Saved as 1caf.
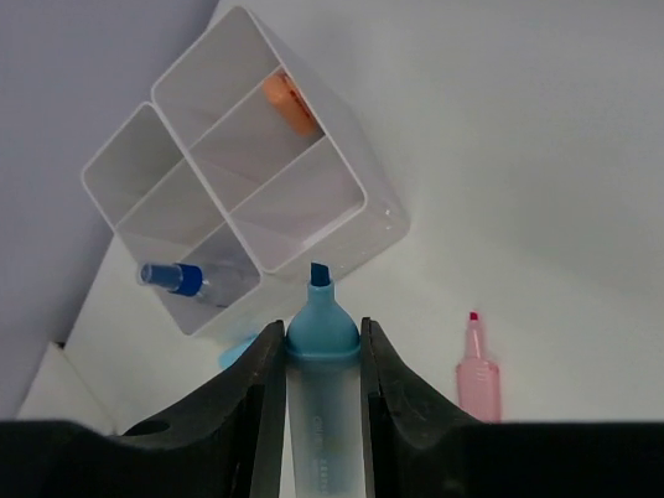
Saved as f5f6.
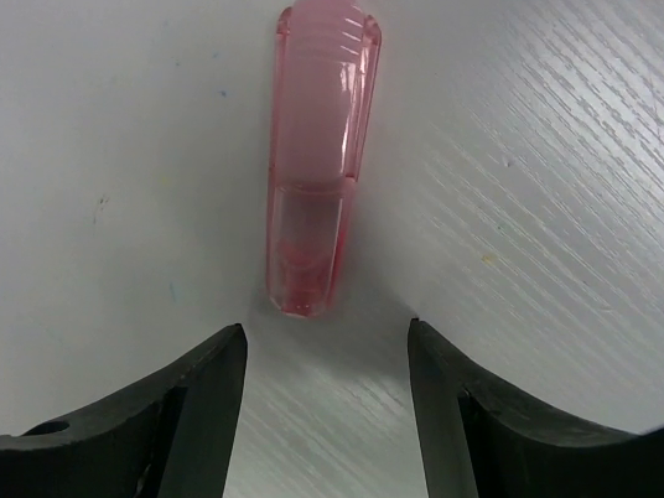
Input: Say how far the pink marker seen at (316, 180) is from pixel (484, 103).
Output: They're about 5.0 centimeters apart.
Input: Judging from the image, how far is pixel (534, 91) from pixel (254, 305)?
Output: That's roughly 10.3 centimeters.
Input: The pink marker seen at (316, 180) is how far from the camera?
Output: The pink marker seen at (316, 180) sits about 13.5 centimeters away.
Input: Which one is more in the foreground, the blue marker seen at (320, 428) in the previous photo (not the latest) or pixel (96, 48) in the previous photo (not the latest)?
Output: Should be the blue marker seen at (320, 428) in the previous photo (not the latest).
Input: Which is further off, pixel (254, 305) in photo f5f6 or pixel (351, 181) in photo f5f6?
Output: Pixel (254, 305) in photo f5f6 is deeper.
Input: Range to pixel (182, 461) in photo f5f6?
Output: The depth is 9.2 centimeters.
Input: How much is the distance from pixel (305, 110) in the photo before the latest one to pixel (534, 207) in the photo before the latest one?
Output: My estimate is 16.7 centimeters.
